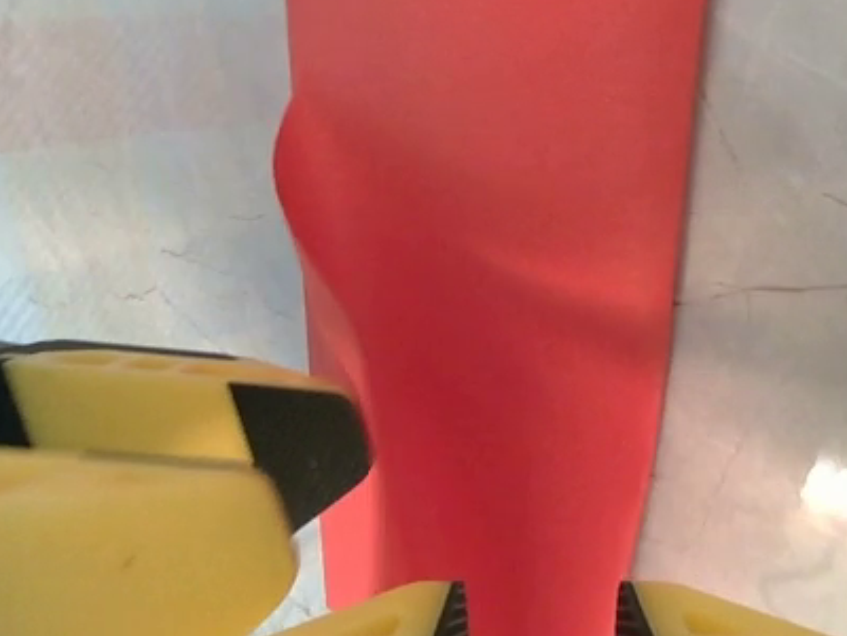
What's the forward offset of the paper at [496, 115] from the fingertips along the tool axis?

roughly 6.2 cm

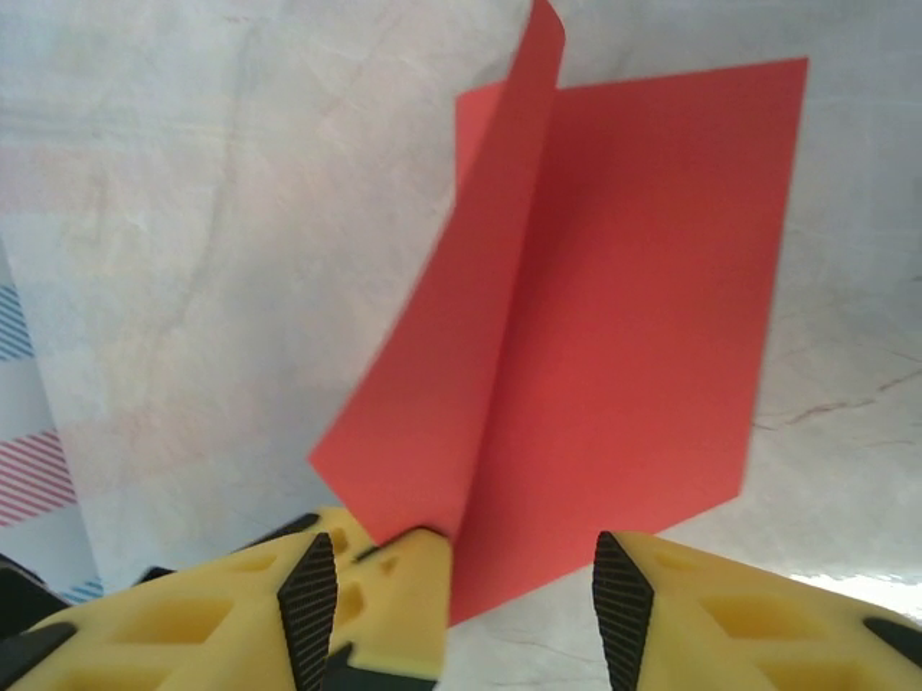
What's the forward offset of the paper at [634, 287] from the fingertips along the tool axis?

roughly 6.9 cm

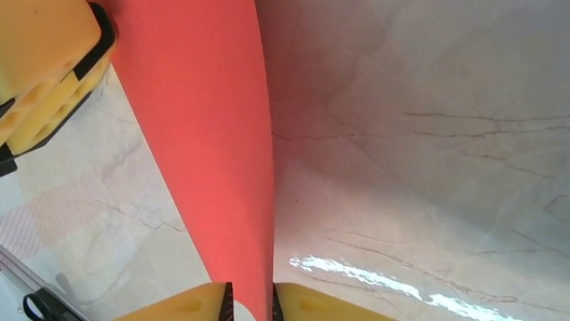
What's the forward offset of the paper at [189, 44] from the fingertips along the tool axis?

roughly 5.4 cm

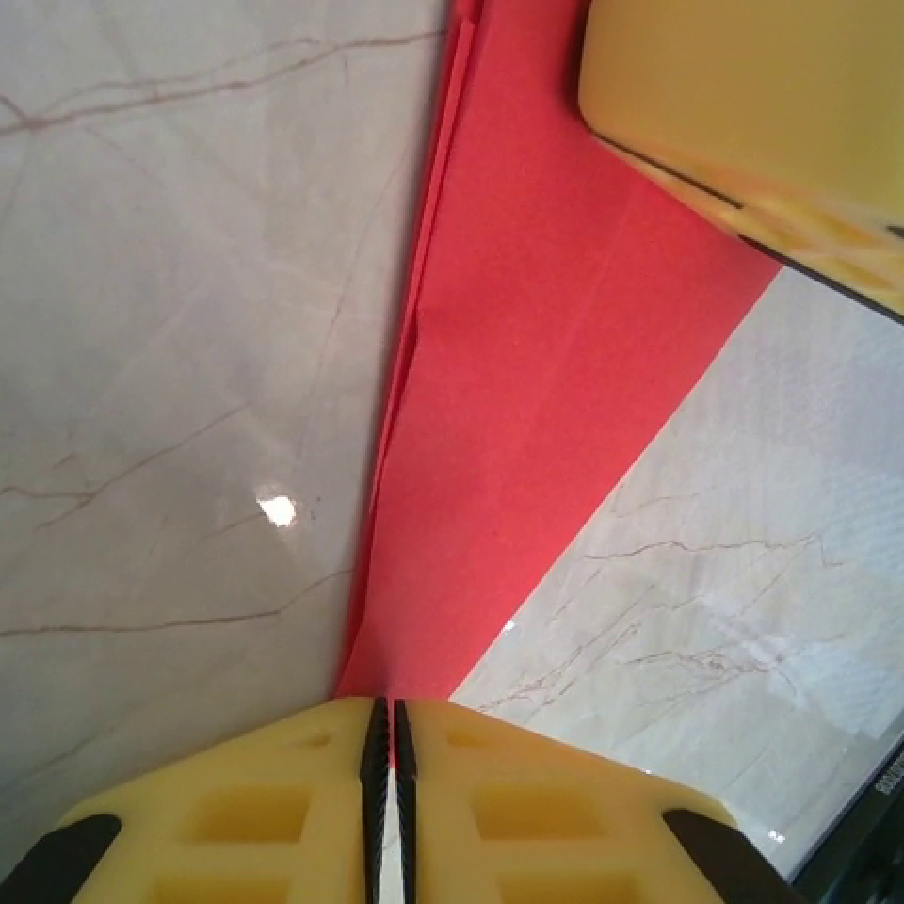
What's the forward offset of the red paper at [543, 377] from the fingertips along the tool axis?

roughly 2.2 cm

